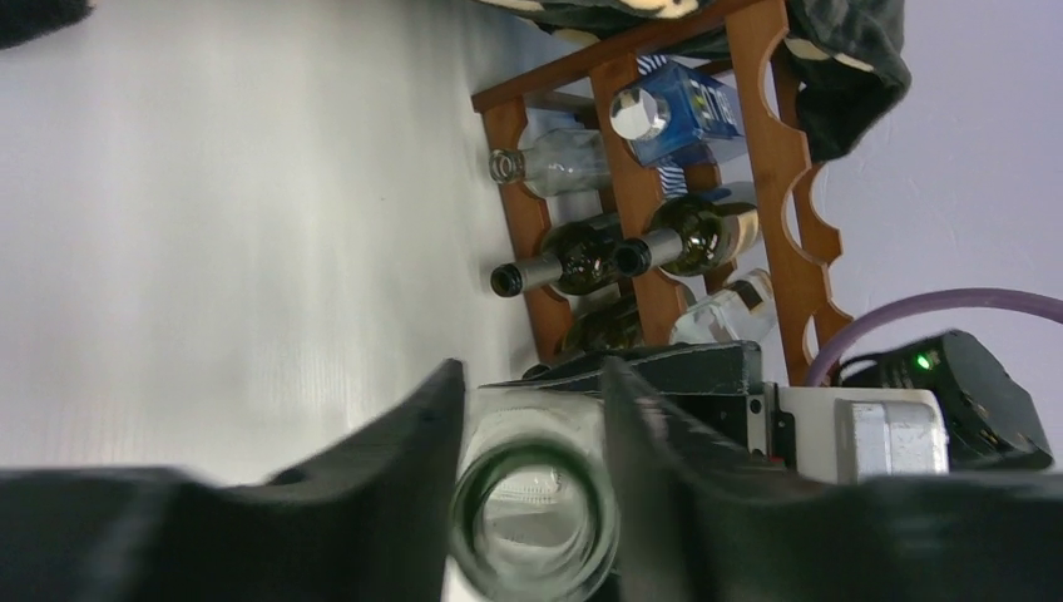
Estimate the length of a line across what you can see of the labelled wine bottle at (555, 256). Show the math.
True span ≈ 5.8 cm
Endpoints: (550, 233), (564, 292)
Span in the image = sqrt((564 - 550)^2 + (292 - 233)^2) = 61 px
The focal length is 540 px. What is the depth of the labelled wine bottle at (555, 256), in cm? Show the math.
Distance = focal length * true span / span in the image = 540 * 5.8 / 61 = 51.3 cm
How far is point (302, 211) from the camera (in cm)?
33.8
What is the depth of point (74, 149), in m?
0.244
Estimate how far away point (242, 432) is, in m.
0.291
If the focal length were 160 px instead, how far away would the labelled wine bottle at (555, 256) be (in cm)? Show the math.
Distance = focal length * true span / span in the image = 160 * 5.8 / 61 = 15.2 cm
